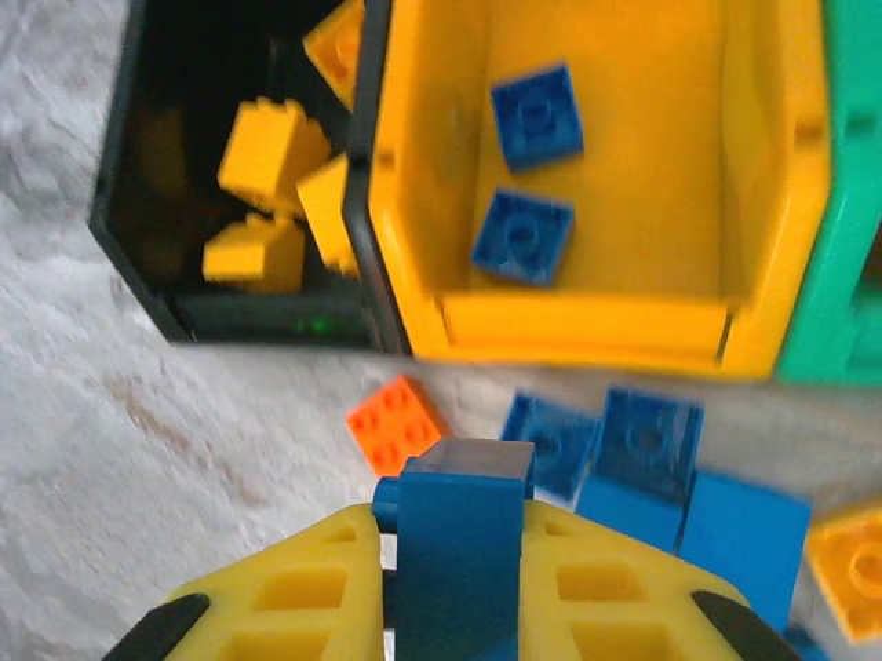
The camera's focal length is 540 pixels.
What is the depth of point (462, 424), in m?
0.226
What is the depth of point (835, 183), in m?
0.127
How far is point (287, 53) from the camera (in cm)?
28.6
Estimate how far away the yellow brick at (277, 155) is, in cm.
23.7
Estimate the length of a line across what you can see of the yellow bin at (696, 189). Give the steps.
Actual size ≈ 12.1 cm
Edge pixels: (371, 188), (828, 188)
Apparent size = 828 − 371 = 457 px
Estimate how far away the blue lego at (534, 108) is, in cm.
21.2
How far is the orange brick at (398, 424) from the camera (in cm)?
21.7
